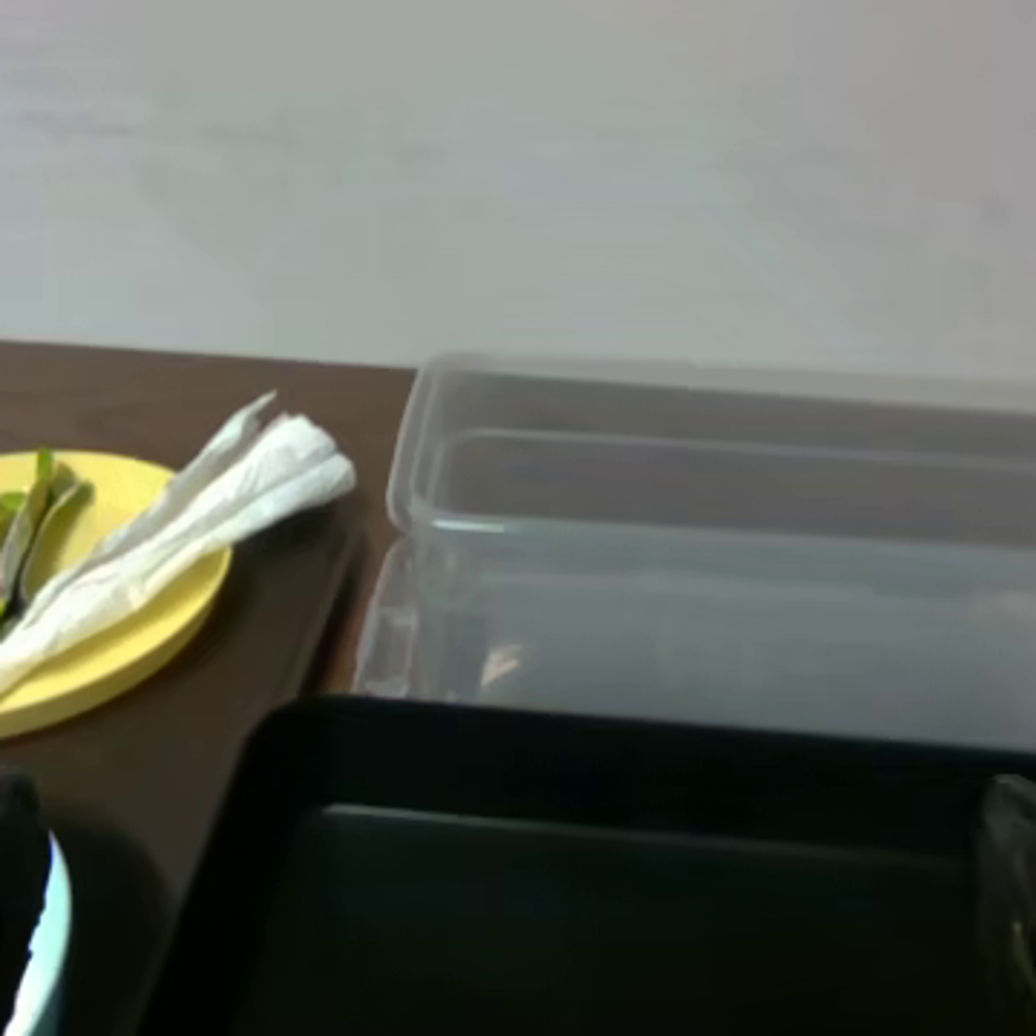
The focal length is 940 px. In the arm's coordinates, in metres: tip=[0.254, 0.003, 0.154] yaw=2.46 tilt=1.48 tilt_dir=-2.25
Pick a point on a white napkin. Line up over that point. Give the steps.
White napkin: pixel (263, 473)
Spot straight below the gripper: below the picture
Gap right in the picture ≈ -0.099 m
Gap up in the picture ≈ 0.288 m
Picture right, in the arm's axes = (cos(yaw), sin(yaw)) = (cos(2.46), sin(2.46)) = (-0.777, 0.630)
Picture up, in the arm's axes = (-sin(yaw), cos(yaw)) = (-0.630, -0.777)
Move = gap right × picture right + gap up × picture up = -0.099 × (-0.777, 0.630) + 0.288 × (-0.630, -0.777) = (-0.105, -0.286) m
New position = tip + move = (0.254, 0.003) + (-0.105, -0.286) = (0.149, -0.283) m
Distance to move = √((-0.105)² + (-0.286)²) = 0.305 m
Lined up before moving (within 0.02 m)? 0.305 ≥ 0.02, so no
